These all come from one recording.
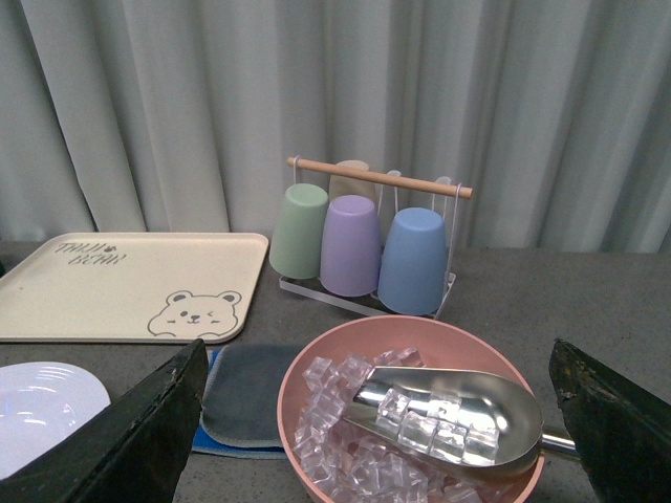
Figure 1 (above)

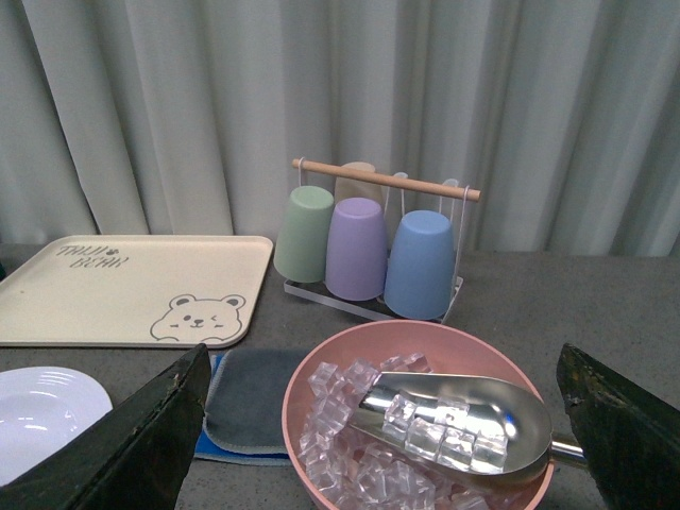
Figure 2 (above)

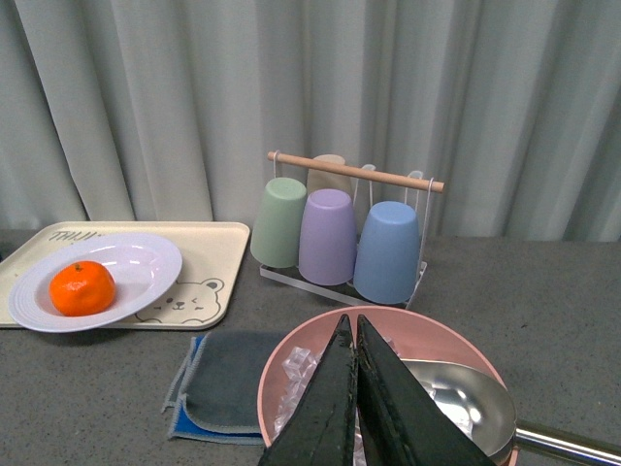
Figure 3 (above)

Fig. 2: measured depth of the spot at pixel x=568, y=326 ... 55.3 centimeters
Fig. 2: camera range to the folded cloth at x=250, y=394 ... 43.9 centimeters
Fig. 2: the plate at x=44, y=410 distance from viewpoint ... 42.3 centimeters
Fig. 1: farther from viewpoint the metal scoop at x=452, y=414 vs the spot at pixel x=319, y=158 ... the spot at pixel x=319, y=158
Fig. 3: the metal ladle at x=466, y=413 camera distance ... 29.3 centimeters
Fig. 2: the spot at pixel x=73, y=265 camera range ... 68.3 centimeters
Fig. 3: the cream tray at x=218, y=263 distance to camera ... 63.3 centimeters
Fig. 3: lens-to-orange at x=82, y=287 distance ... 49.3 centimeters
